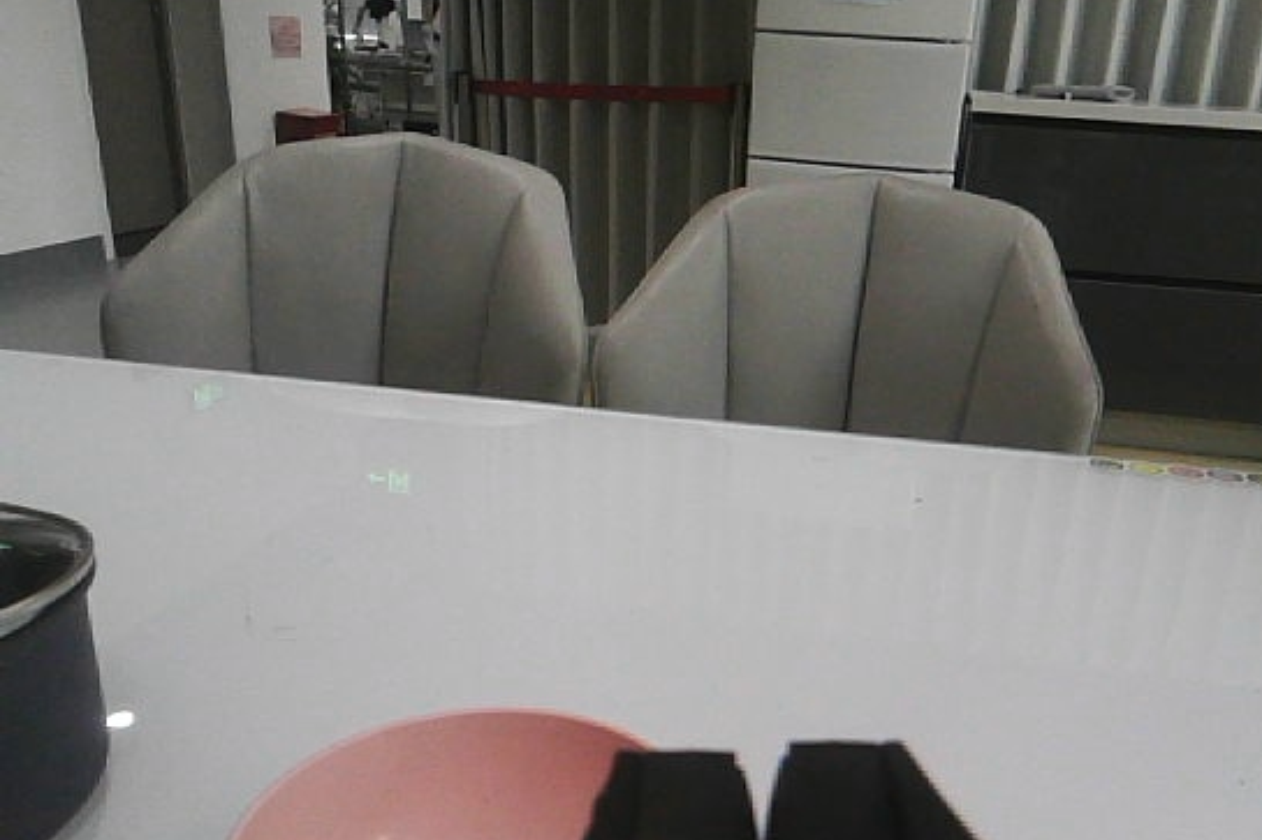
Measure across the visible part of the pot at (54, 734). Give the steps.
True size ≈ 11.4 cm
Edges: (54, 514), (54, 834)
Size in pixels = 834 − 514 = 320 px
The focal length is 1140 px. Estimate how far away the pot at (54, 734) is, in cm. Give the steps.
Depth = focal length × true size ÷ size in pixels = 1140 × 11.4 ÷ 320 = 40.6 cm
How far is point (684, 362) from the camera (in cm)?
112.9
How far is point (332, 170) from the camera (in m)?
1.203
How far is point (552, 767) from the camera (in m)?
0.384
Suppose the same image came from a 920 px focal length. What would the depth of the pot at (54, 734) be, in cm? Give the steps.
Depth = focal length × true size ÷ size in pixels = 920 × 11.4 ÷ 320 = 32.8 cm
